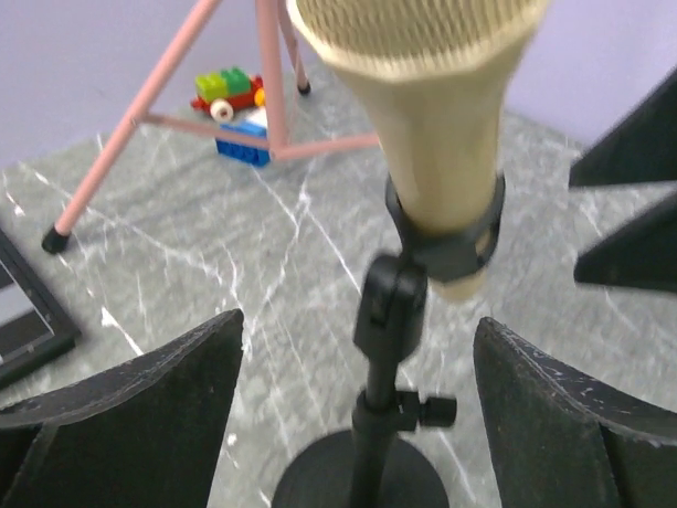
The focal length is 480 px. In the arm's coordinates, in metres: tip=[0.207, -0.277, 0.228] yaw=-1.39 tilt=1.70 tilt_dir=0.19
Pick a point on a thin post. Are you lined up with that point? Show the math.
Thin post: at (383, 376)
Going straight down, the gripper lands at: (358, 324)
Gap right in the image ≈ 0.011 m
Gap up in the image ≈ 0.005 m (as if seen from straight overhead; perspective puts the point's pixel below the landing spot)
Image right, in the arm's axes = (cos(yaw), sin(yaw)) = (cos(-1.39), sin(-1.39)) = (0.180, -0.984)
Image up, in the arm's axes = (-sin(yaw), cos(yaw)) = (0.984, 0.180)
Move = gap right × image right + gap up × image up = 0.011 × (0.180, -0.984) + 0.005 × (0.984, 0.180) = (0.007, -0.010) m
Goal = tip + move = (0.207, -0.277) + (0.007, -0.010) = (0.214, -0.287) m
Length of the move = √(0.007² + (-0.010)²) = 0.012 m
Lined up (within 0.02 m)? 0.012 < 0.02, so yes
